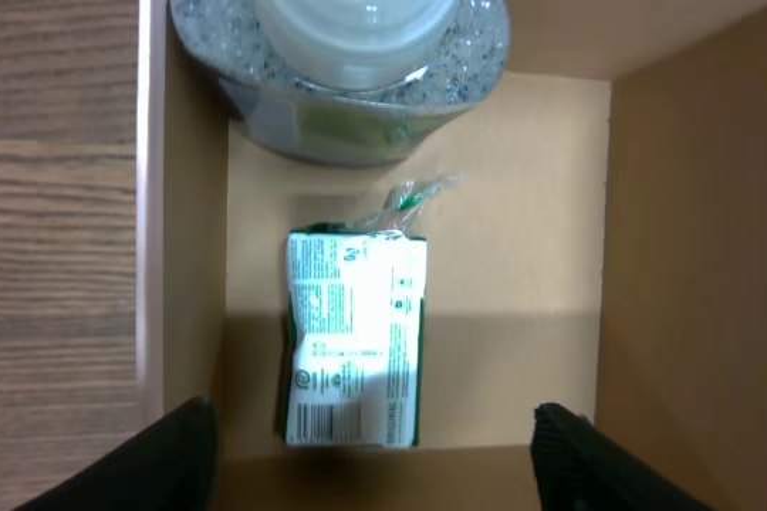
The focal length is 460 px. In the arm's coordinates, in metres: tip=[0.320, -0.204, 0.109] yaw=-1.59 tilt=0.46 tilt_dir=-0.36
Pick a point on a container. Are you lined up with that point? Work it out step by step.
Container: pixel (628, 232)
Where the gripper would land: (340, 336)
Gap right in the picture ~ 0.134 m
Gap up in the picture ~ 0.045 m
Picture right, in the arm's axes = (cos(yaw), sin(yaw)) = (cos(-1.59), sin(-1.59)) = (-0.019, -1.000)
Picture up, in the arm's axes = (-sin(yaw), cos(yaw)) = (1.000, -0.019)
Move = gap right * picture right + gap up * picture up = 0.134 * (-0.019, -1.000) + 0.045 * (1.000, -0.019) = (0.042, -0.135) m
Goal = tip + move = (0.320, -0.204) + (0.042, -0.135) = (0.362, -0.339) m
Distance to move = sqrt(0.042**2 + (-0.135)**2) = 0.141 m
Lined up (within 0.02 m)? 0.141 >= 0.02, so no
